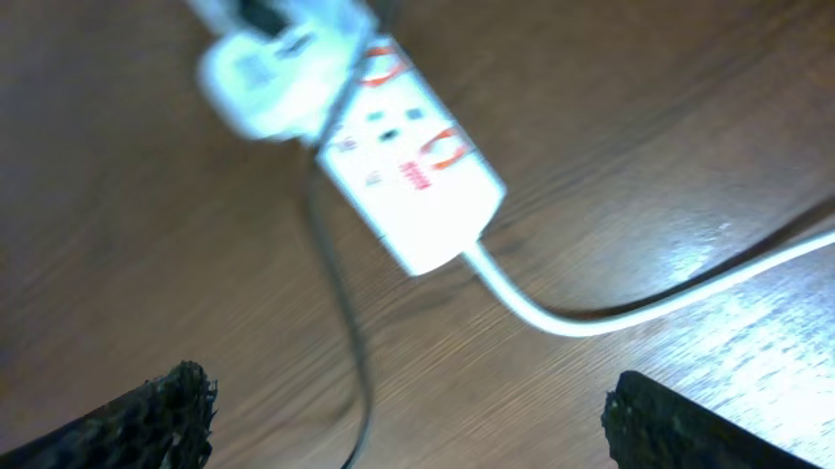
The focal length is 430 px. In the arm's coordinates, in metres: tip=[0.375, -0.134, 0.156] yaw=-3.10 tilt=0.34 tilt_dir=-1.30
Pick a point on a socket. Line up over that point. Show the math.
Socket: at (411, 176)
Where the gripper would land: (435, 271)
Offset right in the picture ≈ -0.013 m
Offset up in the picture ≈ 0.052 m
Picture right, in the arm's axes = (cos(yaw), sin(yaw)) = (cos(-3.10), sin(-3.10)) = (-0.999, -0.042)
Picture up, in the arm's axes = (-sin(yaw), cos(yaw)) = (0.042, -0.999)
Move = offset right · picture right + offset up · picture up = -0.013 · (-0.999, -0.042) + 0.052 · (0.042, -0.999) = (0.015, -0.051) m
New position = tip + move = (0.375, -0.134) + (0.015, -0.051) = (0.390, -0.185) m
Length of the move = √(0.015² + (-0.051)²) = 0.053 m
Lined up to begin with (within 0.02 m)? 0.053 ≥ 0.02, so no
